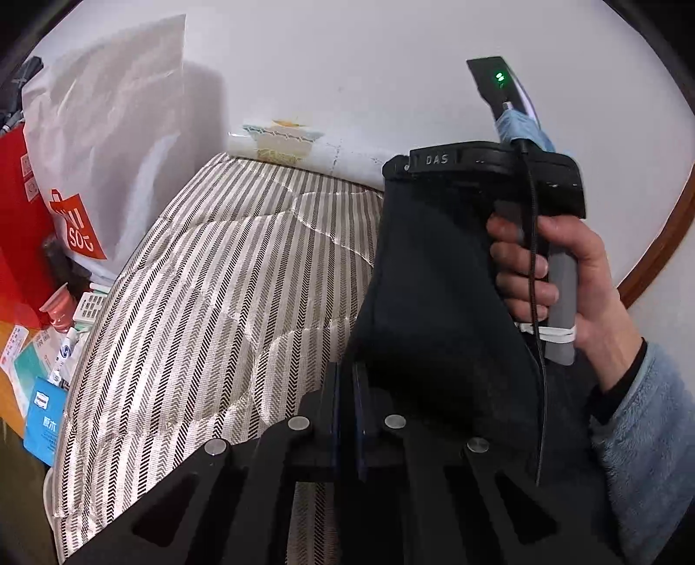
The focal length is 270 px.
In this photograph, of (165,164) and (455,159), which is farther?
(165,164)

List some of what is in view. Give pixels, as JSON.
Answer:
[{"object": "dark garment", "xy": [435, 304]}]

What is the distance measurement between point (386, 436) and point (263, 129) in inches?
11.27

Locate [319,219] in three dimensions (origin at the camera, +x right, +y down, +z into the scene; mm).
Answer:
(-18, -63, 219)

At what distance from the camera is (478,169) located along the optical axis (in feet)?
0.383

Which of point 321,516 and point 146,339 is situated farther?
point 146,339

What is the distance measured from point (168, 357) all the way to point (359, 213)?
201 mm

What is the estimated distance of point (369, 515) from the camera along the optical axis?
85mm

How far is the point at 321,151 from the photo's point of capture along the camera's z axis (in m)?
0.252

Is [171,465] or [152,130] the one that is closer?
[171,465]

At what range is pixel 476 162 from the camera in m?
0.117

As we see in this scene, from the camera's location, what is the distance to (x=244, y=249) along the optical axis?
171 millimetres

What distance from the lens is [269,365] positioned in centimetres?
12.6

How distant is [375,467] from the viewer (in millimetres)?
63

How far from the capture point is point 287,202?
22.2cm

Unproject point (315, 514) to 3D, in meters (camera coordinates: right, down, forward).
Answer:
(-0.011, 0.096, 0.085)

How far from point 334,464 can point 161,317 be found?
4.59 inches
